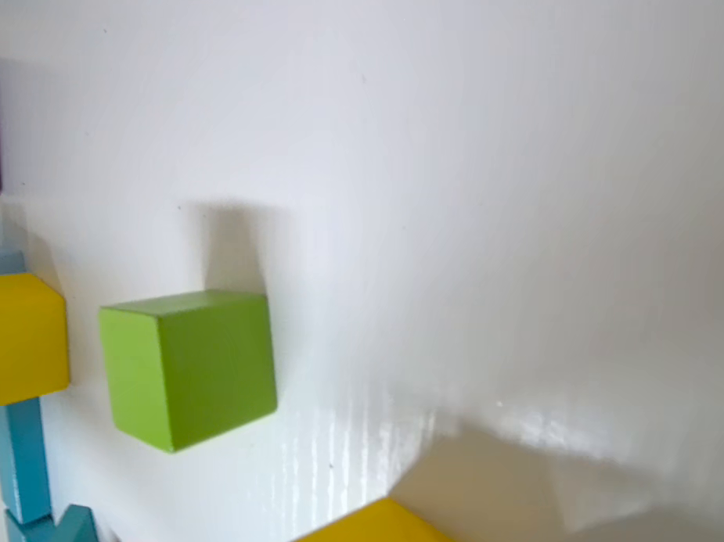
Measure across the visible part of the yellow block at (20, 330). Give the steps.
Real span ≈ 4.8 cm
Endpoints: (5, 275), (39, 395)
Span in the image = sqrt((39 - 5)^2 + (395 - 275)^2) = 125 px
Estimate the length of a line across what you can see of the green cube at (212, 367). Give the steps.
Real span ≈ 3.9 cm
Endpoints: (109, 382), (272, 359)
Span in the image = sqrt((272 - 109)^2 + (382 - 359)^2) = 165 px
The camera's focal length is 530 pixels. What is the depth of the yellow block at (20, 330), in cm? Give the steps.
Distance = focal length * real span / span in the image = 530 * 4.8 / 125 = 20.4 cm
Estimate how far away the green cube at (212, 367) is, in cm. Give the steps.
Distance = focal length * real span / span in the image = 530 * 3.9 / 165 = 12.5 cm
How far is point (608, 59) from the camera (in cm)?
7.3
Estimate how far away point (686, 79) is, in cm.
6.9
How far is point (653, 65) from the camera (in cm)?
7.0
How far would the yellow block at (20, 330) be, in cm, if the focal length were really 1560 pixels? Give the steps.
Distance = focal length * real span / span in the image = 1560 * 4.8 / 125 = 59.9 cm
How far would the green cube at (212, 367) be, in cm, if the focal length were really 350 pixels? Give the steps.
Distance = focal length * real span / span in the image = 350 * 3.9 / 165 = 8.3 cm
